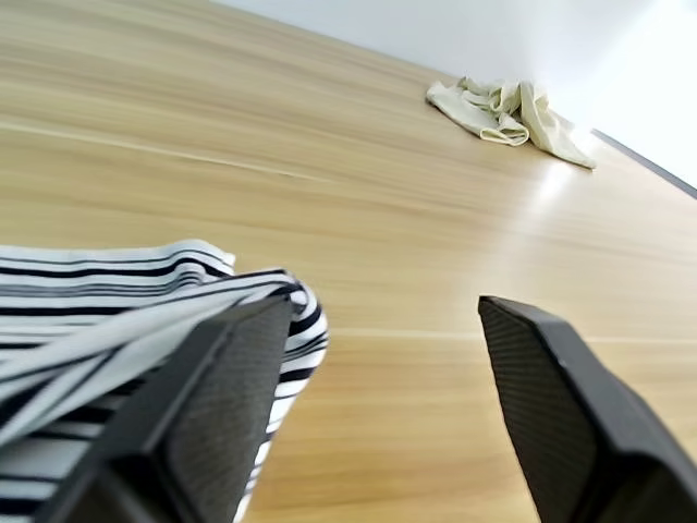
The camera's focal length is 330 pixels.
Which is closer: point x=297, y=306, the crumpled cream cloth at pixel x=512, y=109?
The closer one is point x=297, y=306.
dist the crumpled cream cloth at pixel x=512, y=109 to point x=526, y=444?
approx 0.552 m
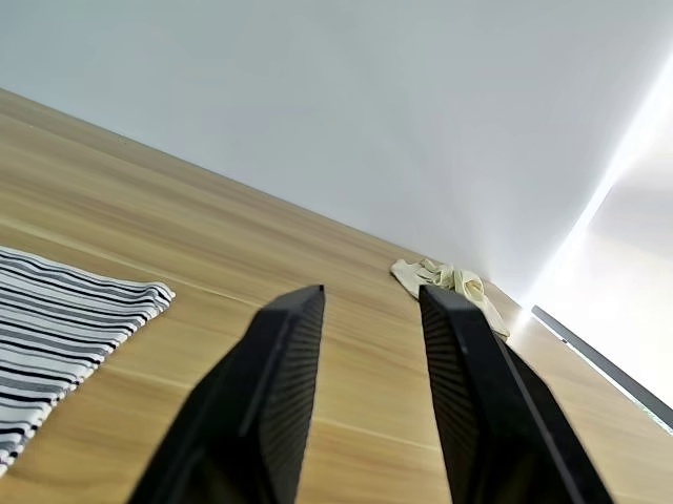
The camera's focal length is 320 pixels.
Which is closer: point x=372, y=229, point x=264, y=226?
The closer one is point x=264, y=226.
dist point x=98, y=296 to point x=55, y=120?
approx 0.528 m
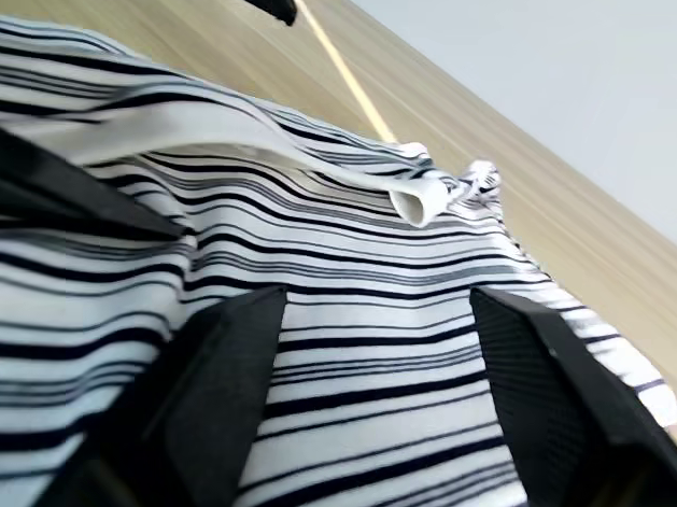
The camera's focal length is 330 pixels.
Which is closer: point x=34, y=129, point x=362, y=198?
The closer one is point x=34, y=129.
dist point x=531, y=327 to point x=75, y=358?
approx 0.119 m
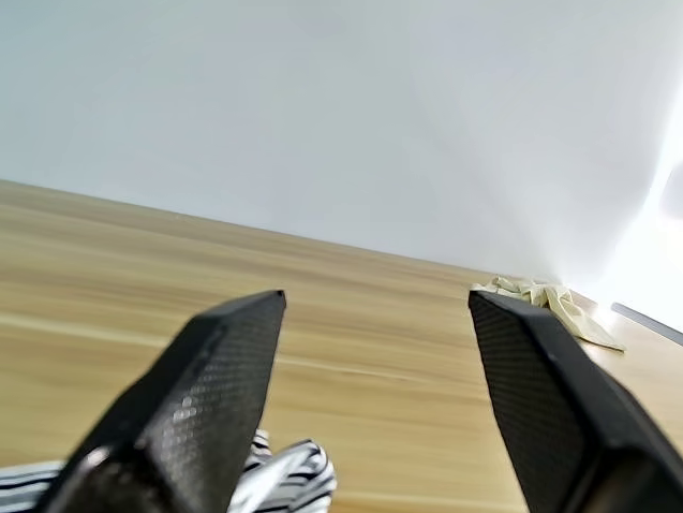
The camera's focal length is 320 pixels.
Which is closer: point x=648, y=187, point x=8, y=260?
The closer one is point x=8, y=260.
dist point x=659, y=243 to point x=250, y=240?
approx 0.936 m
